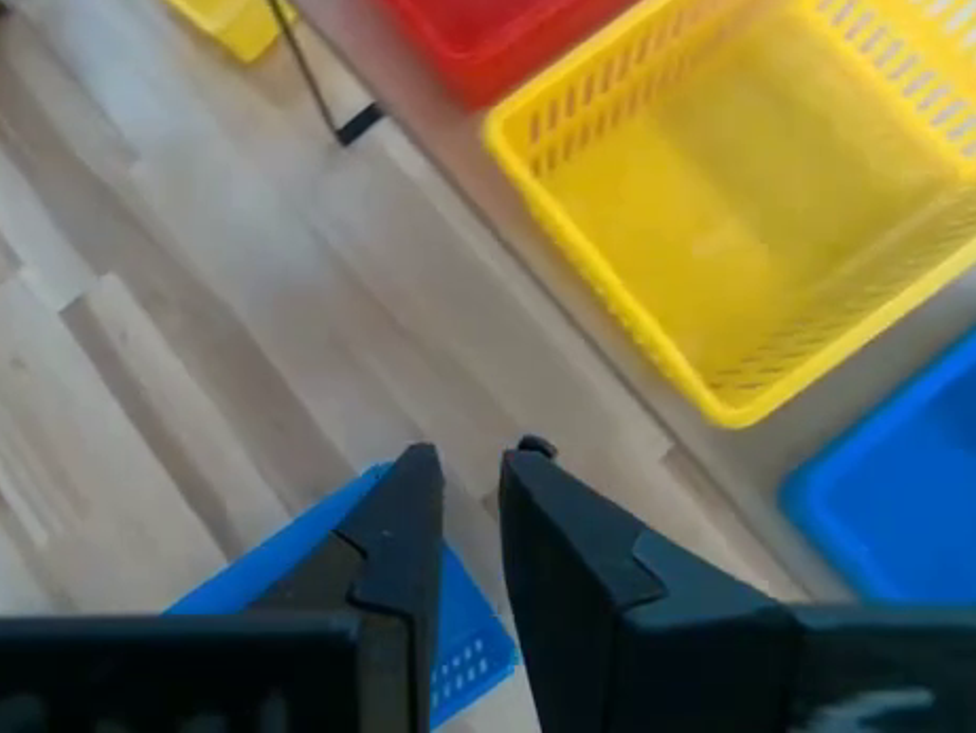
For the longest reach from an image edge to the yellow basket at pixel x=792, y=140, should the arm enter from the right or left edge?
left
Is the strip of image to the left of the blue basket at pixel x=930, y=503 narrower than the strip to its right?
no
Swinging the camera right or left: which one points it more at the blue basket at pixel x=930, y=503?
right
